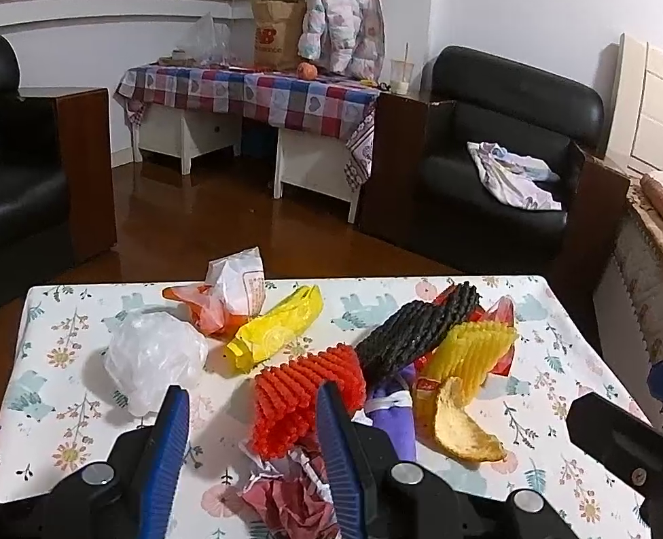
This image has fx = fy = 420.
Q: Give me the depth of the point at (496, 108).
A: 1.62 m
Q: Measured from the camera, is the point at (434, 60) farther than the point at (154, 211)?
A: yes
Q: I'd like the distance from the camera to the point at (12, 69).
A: 1.06 m
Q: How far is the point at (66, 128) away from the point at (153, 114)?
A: 1.03 m
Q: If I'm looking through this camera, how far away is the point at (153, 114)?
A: 1.85 m
